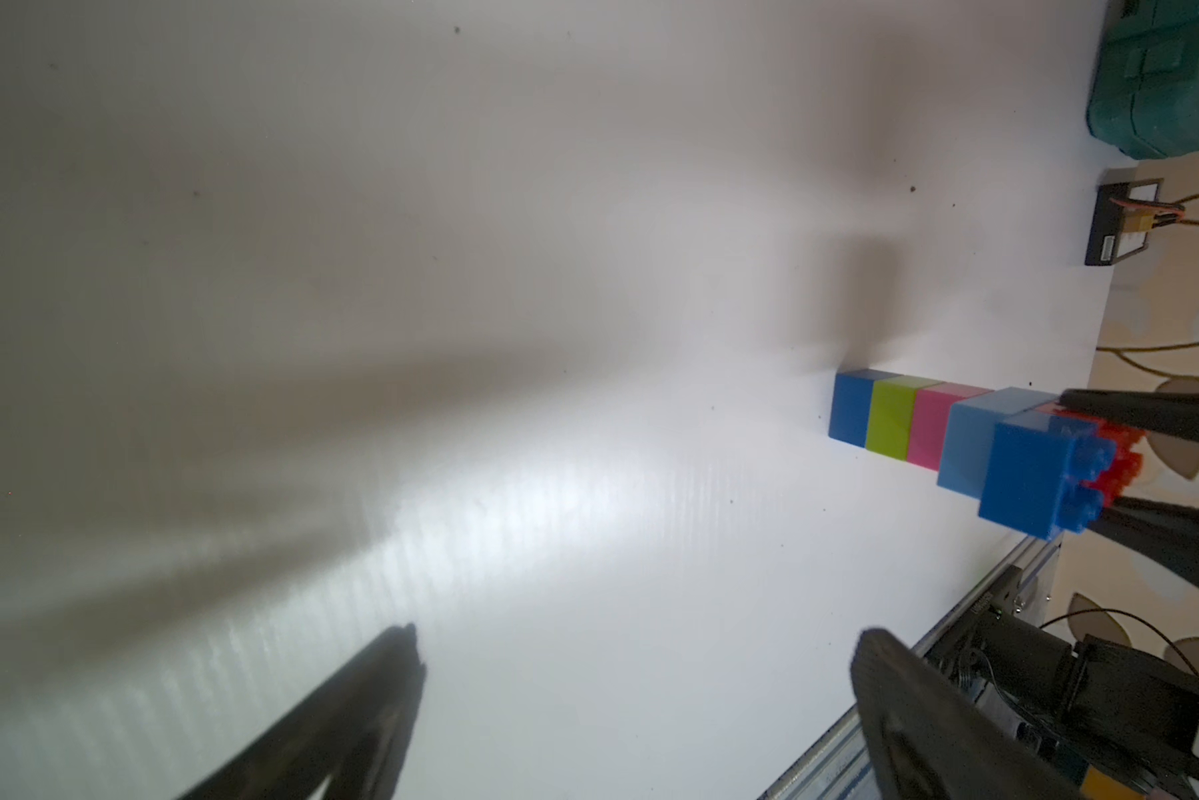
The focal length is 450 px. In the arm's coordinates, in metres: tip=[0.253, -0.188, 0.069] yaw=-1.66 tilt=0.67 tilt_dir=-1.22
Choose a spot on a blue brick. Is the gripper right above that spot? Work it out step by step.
Blue brick: pixel (854, 385)
Going straight down, the gripper lands at: (530, 537)
Error right in the image ≈ 0.157 m
Error up in the image ≈ 0.031 m
Image right, in the arm's axes = (cos(yaw), sin(yaw)) = (cos(-1.66), sin(-1.66)) = (-0.089, -0.996)
Image up, in the arm's axes = (-sin(yaw), cos(yaw)) = (0.996, -0.089)
Move = error right × image right + error up × image up = 0.157 × (-0.089, -0.996) + 0.031 × (0.996, -0.089) = (0.017, -0.159) m
New position = tip + move = (0.253, -0.188) + (0.017, -0.159) = (0.270, -0.347) m
Length of the move = √(0.017² + (-0.159)²) = 0.160 m
Lined up (within 0.02 m)? 0.160 ≥ 0.02, so no
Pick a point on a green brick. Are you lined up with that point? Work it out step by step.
Green brick: pixel (894, 390)
Going straight down, the gripper lands at: (530, 537)
Error right in the image ≈ 0.157 m
Error up in the image ≈ 0.032 m
Image right, in the arm's axes = (cos(yaw), sin(yaw)) = (cos(-1.66), sin(-1.66)) = (-0.089, -0.996)
Image up, in the arm's axes = (-sin(yaw), cos(yaw)) = (0.996, -0.089)
Move = error right × image right + error up × image up = 0.157 × (-0.089, -0.996) + 0.032 × (0.996, -0.089) = (0.018, -0.159) m
New position = tip + move = (0.253, -0.188) + (0.018, -0.159) = (0.271, -0.347) m
Length of the move = √(0.018² + (-0.159)²) = 0.160 m
Lined up (within 0.02 m)? 0.160 ≥ 0.02, so no
